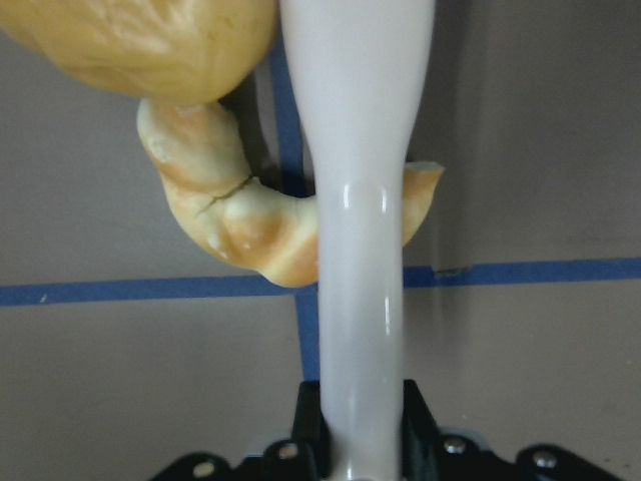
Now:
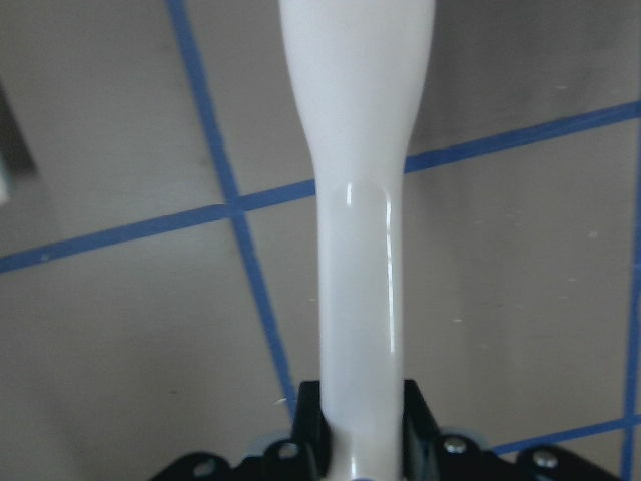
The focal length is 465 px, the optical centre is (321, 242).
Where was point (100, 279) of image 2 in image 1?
[111, 337]
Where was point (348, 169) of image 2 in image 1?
moved
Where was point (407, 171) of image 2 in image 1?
[552, 279]
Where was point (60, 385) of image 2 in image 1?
[38, 448]
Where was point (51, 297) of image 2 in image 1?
[44, 346]
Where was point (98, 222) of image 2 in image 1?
[121, 268]
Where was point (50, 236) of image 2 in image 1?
[56, 274]
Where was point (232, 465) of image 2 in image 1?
on the gripper
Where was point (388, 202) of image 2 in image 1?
moved
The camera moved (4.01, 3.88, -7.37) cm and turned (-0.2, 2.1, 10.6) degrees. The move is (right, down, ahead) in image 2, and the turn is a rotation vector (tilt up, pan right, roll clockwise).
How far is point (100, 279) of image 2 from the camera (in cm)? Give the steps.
In image 1: (111, 337)
Lens distortion: small
Corrected for the turn = (111, 337) rotated by (0.2, -2.1, -10.6) degrees = (112, 376)
Parallax in y = 376 - 279 = 97 px
Pixels from centre = 376 - 242 = 134 px
Depth = (focal length · move down - pixels from centre · move ahead) / parallax = (465 · 3.88 - 134 · (-7.37)) / 97 = (1804.2 - (-987.58)) / 97 = 2791.78 / 97 = 28.8 cm
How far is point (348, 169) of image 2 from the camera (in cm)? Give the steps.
In image 1: it moved, so can't triangulate
Estimated depth ≈ 10.9 cm
